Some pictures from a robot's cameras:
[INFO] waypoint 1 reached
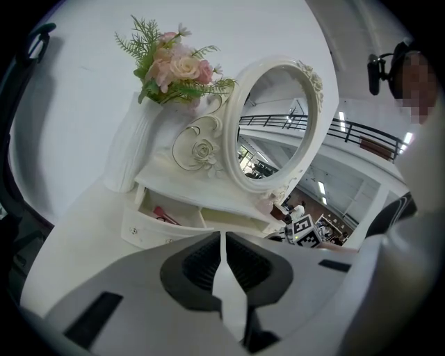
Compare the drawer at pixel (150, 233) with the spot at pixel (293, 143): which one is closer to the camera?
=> the drawer at pixel (150, 233)
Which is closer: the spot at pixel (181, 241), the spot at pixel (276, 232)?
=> the spot at pixel (181, 241)
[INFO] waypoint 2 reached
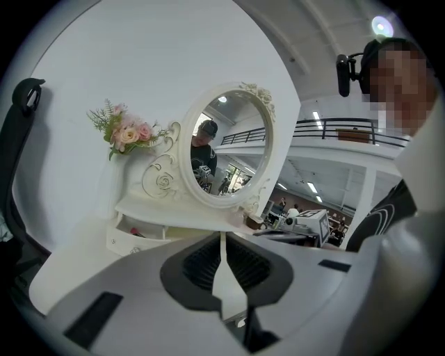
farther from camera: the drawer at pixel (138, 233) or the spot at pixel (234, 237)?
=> the drawer at pixel (138, 233)
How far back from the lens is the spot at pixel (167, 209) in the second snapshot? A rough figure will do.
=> 39 cm
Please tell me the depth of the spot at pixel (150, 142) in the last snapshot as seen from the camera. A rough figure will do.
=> 24 cm
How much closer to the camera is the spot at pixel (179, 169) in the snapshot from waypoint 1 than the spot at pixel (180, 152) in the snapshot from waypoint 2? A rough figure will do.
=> 7 cm
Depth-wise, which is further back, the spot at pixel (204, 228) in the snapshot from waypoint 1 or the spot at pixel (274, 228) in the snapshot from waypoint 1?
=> the spot at pixel (274, 228) in the snapshot from waypoint 1
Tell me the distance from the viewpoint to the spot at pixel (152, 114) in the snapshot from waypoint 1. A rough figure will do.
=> 18 cm
